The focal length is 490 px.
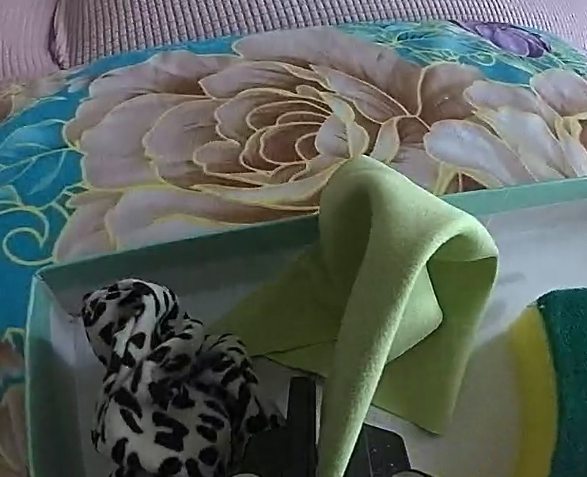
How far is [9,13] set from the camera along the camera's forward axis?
1.097ft

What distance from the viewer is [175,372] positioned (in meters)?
0.106

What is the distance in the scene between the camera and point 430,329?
0.143 metres

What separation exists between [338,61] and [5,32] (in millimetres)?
270

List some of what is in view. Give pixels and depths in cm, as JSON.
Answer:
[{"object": "green cloth", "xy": [390, 277], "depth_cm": 8.9}, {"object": "leopard fabric", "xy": [160, 395], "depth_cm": 10.0}]

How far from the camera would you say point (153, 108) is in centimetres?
23.0

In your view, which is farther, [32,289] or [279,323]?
[279,323]

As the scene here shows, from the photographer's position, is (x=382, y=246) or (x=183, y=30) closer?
(x=382, y=246)

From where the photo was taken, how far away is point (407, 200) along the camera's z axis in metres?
0.101

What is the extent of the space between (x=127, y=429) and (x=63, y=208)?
125 mm

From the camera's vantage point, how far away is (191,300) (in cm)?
16.1

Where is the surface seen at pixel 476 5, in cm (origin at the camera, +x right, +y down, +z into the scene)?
(15.7, -20.7, 37.1)

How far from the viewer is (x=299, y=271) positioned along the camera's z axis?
6.16 inches

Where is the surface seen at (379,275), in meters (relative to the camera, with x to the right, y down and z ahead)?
(0.016, 0.007, 0.091)

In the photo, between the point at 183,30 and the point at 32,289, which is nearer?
the point at 32,289

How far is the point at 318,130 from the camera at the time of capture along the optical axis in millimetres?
228

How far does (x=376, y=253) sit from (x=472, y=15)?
36.0 centimetres

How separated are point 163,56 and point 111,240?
134 mm
